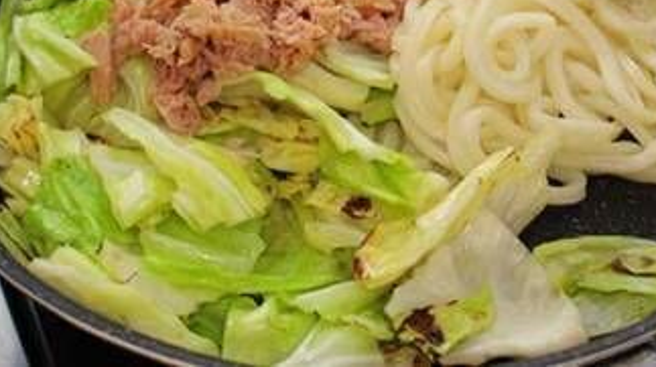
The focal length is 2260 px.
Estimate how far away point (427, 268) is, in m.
0.575
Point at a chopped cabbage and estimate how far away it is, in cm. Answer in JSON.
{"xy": [628, 274], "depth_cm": 59.0}
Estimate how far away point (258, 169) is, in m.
0.606
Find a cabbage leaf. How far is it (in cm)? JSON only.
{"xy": [114, 299], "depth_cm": 55.8}
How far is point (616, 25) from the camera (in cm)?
63.2
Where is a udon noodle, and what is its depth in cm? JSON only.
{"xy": [583, 43], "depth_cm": 63.5}
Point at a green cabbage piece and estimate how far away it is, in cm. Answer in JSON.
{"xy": [232, 270], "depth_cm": 58.3}
